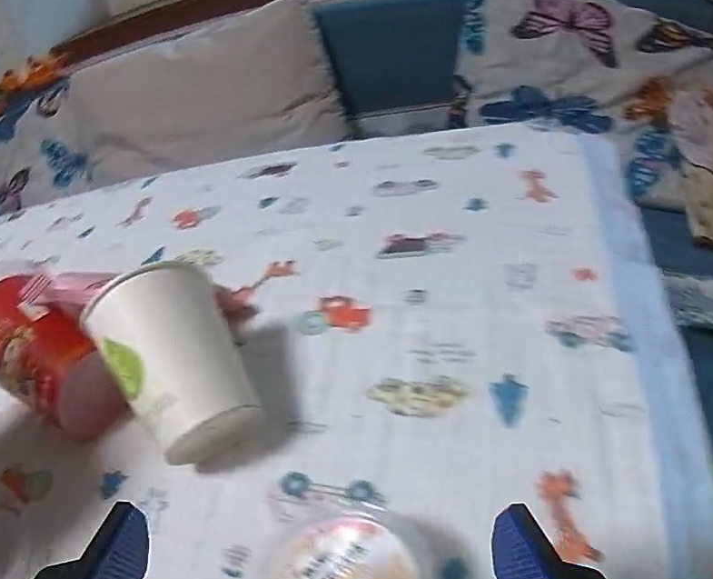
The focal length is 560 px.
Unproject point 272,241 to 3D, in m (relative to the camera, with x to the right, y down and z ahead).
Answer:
(-0.063, -0.037, 0.426)

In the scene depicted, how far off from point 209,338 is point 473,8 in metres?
1.042

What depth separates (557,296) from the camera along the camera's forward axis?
0.319 meters

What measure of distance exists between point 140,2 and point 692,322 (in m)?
1.987

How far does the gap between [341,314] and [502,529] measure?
0.238 metres

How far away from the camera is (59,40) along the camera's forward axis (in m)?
1.528

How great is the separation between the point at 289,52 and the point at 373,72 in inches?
7.56

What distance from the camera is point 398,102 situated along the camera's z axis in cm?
119.5

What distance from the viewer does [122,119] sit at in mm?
1153

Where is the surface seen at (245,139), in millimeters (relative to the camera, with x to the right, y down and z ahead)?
(-226, -318, 1130)

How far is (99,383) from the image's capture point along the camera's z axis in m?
0.284

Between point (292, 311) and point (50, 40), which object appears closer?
point (292, 311)

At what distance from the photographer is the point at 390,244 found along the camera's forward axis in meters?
0.393

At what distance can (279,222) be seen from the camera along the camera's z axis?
1.478 feet

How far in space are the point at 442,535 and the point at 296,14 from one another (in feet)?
3.694

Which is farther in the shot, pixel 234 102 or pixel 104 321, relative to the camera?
pixel 234 102

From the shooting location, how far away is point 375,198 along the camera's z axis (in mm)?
450

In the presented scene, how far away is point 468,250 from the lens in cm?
37.1

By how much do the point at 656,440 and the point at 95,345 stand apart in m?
0.288

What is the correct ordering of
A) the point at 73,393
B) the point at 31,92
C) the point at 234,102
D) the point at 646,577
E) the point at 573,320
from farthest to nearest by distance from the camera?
the point at 31,92 → the point at 234,102 → the point at 573,320 → the point at 73,393 → the point at 646,577

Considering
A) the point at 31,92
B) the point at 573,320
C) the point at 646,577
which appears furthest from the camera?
the point at 31,92

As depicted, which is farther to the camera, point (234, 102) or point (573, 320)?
point (234, 102)

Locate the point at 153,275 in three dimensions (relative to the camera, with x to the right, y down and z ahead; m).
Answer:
(-0.097, -0.008, 0.257)
